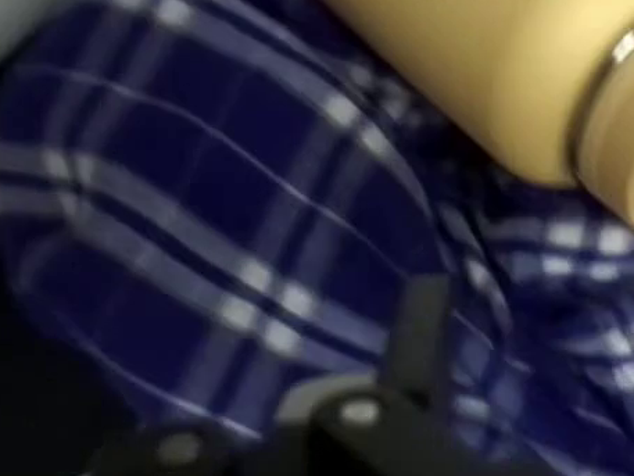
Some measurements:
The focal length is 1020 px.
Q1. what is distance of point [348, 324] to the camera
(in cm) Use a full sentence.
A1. In this image, the depth of point [348, 324] is roughly 33.3 cm.

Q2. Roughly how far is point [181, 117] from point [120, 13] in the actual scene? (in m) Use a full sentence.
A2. A straight line from point [181, 117] to point [120, 13] would be 0.040 m long.

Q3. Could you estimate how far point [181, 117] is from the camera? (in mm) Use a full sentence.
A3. Point [181, 117] sits 342 mm from the camera.

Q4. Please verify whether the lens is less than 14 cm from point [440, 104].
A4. No

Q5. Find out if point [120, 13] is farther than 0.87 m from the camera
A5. No

